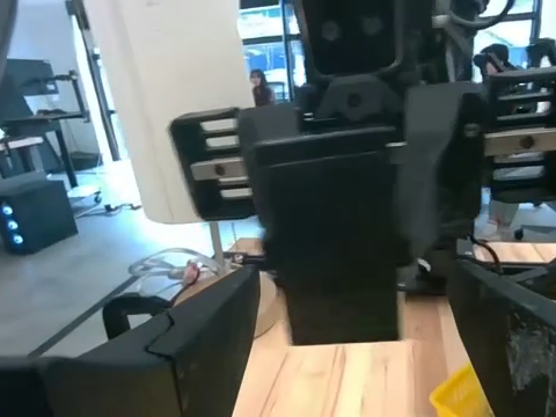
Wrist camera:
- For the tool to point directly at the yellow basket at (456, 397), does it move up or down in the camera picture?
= down
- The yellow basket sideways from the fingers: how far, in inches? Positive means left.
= -3.9
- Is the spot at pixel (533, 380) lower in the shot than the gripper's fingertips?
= yes
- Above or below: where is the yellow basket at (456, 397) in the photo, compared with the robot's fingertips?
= below
